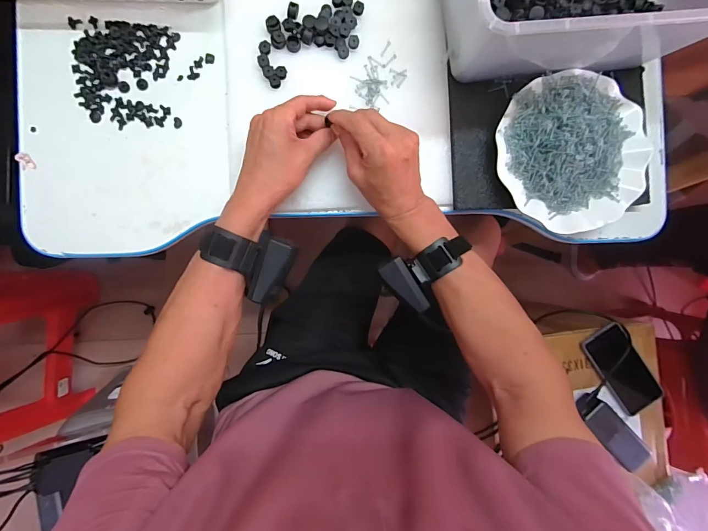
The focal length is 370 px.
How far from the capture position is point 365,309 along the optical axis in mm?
654

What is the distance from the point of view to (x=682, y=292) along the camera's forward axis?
1154mm

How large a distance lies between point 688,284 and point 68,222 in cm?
153.5

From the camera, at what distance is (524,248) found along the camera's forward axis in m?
1.091

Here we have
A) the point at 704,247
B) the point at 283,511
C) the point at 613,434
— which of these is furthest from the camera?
the point at 704,247

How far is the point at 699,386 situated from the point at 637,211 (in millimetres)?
485

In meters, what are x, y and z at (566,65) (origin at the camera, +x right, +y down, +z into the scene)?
(0.249, -0.234, 0.437)

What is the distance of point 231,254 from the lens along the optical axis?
37.2cm

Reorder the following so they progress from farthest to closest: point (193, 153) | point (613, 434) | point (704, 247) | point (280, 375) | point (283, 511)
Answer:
point (704, 247) > point (613, 434) > point (280, 375) > point (193, 153) > point (283, 511)

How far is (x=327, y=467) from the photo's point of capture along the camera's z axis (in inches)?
12.54

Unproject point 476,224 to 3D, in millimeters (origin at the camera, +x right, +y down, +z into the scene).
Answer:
(194, -65, 591)

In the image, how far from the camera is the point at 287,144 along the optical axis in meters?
0.378

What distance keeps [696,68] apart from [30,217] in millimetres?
1720

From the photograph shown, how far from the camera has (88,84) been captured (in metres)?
0.434

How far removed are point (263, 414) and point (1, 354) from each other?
3.655 ft

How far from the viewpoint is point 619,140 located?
0.443m

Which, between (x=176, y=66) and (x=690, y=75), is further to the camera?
(x=690, y=75)

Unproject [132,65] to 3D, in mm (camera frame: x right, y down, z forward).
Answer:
(-261, -236, 438)

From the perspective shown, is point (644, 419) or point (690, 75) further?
point (690, 75)

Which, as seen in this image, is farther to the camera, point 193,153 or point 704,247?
point 704,247

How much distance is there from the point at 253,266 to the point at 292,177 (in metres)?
0.101

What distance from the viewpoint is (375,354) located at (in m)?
0.577

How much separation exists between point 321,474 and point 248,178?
0.928 feet
